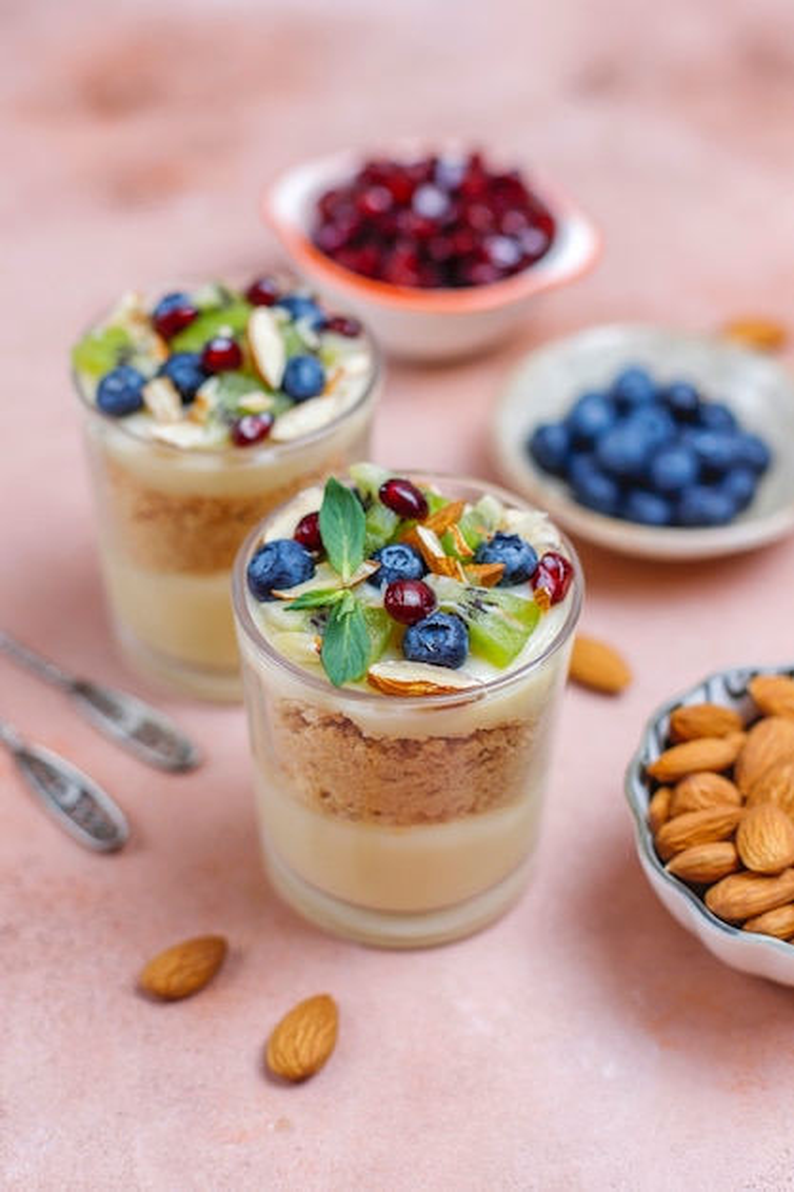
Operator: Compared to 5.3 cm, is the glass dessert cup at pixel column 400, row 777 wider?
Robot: Yes.
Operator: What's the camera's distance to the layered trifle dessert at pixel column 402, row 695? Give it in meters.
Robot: Approx. 0.484 m.
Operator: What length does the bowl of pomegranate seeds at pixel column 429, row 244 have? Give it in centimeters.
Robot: Approx. 10.8 cm.
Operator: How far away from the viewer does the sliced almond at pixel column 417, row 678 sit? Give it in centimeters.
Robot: Approx. 48.4 cm.
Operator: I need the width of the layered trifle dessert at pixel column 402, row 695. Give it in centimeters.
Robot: Approx. 7.3 cm.
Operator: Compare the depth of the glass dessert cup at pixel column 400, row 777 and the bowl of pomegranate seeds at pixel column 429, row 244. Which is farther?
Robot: The bowl of pomegranate seeds.
